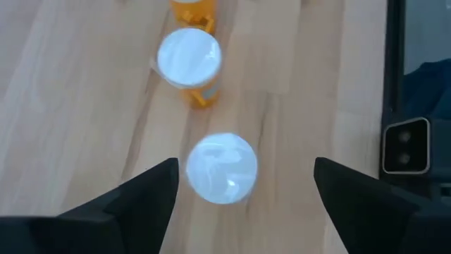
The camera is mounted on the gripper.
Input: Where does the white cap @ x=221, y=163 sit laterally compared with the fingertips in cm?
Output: 1.4cm left
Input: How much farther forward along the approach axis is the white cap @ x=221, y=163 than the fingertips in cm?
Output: 3.2cm
